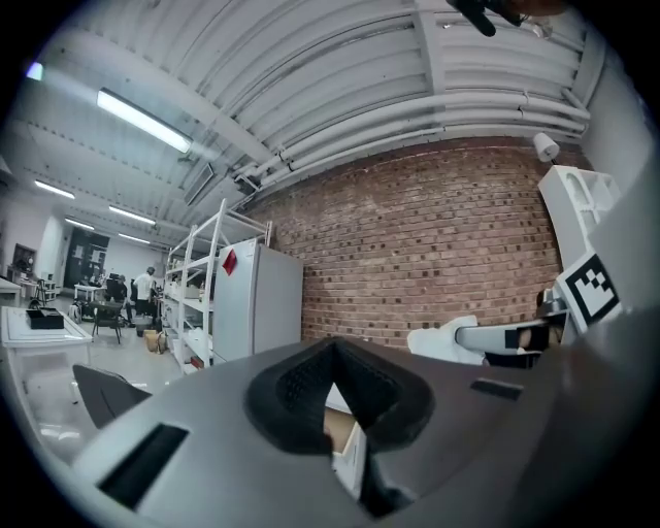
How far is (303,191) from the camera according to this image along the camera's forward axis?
5.532 ft

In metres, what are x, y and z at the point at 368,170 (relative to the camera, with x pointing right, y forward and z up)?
(0.356, 1.347, 0.893)

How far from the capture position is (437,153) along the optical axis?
1061 mm

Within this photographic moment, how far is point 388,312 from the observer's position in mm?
1046

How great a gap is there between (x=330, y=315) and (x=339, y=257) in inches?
19.25

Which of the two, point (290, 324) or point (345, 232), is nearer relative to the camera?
point (290, 324)

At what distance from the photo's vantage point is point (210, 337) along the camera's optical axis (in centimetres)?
121.5

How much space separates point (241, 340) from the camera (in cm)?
81.8

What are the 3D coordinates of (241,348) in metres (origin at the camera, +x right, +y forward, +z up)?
(-0.550, 0.807, -0.520)

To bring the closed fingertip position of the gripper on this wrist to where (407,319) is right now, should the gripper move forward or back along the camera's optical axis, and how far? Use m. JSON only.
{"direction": "forward", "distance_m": 0.865}

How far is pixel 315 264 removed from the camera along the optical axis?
4.630 ft

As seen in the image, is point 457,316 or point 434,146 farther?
point 434,146

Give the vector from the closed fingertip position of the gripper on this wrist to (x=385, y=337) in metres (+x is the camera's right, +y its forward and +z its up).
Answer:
(0.374, 0.906, -0.478)

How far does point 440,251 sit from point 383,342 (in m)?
0.768

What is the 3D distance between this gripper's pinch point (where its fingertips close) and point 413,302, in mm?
1056

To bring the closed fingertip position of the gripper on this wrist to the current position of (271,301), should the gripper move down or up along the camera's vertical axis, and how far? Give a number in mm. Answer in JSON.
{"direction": "down", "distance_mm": 210}

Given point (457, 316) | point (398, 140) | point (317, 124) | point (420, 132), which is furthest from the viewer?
point (317, 124)

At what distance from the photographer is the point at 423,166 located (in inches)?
43.64

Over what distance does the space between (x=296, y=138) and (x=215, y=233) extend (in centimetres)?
137.6

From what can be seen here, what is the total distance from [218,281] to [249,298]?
1.490ft

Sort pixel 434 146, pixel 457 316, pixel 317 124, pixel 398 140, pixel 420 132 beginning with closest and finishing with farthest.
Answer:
pixel 457 316 → pixel 420 132 → pixel 434 146 → pixel 398 140 → pixel 317 124

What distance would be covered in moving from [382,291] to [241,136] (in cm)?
208.4

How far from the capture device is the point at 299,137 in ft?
4.871

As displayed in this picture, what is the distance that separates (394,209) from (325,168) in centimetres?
96.6

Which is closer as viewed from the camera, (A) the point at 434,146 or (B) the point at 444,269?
(B) the point at 444,269

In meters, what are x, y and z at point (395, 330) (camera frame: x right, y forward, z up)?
(0.447, 0.996, -0.471)

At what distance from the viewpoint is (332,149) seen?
127.0 centimetres
